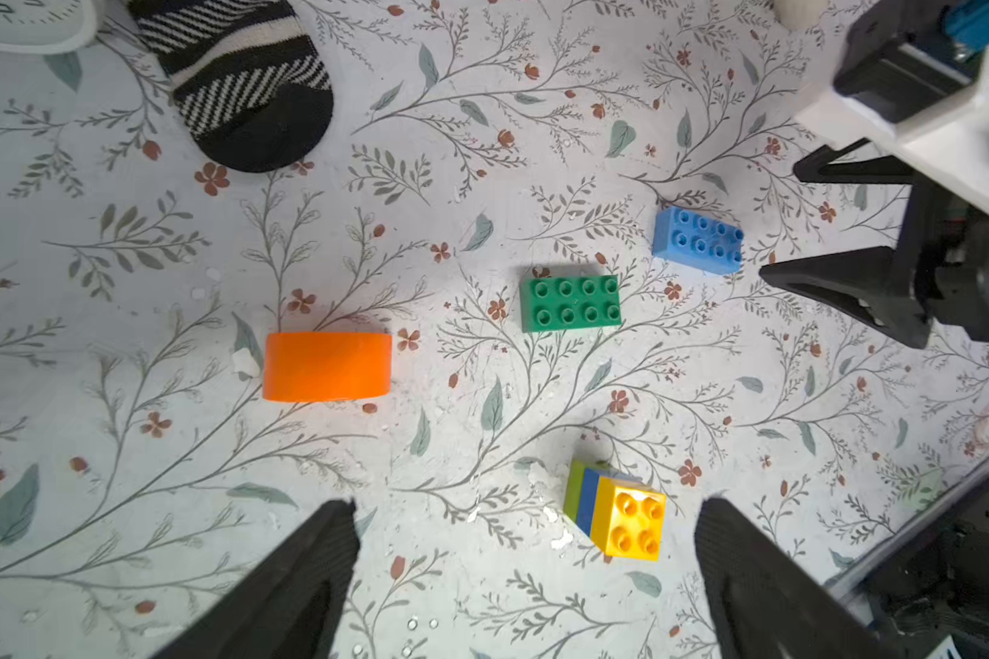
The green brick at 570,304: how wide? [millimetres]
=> 31mm.
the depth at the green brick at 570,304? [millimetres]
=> 260mm.
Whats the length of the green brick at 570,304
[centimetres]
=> 6.5cm.
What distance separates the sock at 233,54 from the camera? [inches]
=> 8.8in.
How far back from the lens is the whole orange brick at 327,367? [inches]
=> 8.0in.
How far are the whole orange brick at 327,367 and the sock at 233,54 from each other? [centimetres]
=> 16.9cm.
